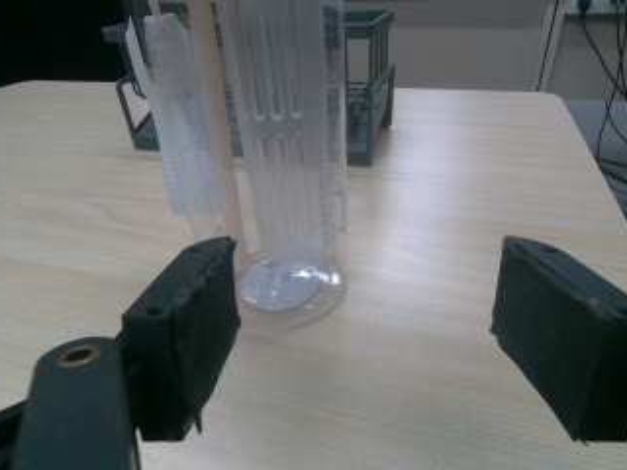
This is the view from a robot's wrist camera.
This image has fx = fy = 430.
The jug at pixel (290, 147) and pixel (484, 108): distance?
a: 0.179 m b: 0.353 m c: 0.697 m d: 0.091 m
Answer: b
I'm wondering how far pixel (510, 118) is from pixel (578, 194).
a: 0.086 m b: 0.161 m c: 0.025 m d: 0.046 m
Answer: b
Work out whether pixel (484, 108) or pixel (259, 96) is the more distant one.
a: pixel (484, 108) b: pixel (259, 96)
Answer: a
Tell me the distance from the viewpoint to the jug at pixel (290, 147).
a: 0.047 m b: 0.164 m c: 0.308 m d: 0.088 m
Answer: b
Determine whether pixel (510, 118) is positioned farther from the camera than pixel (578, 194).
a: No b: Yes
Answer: b
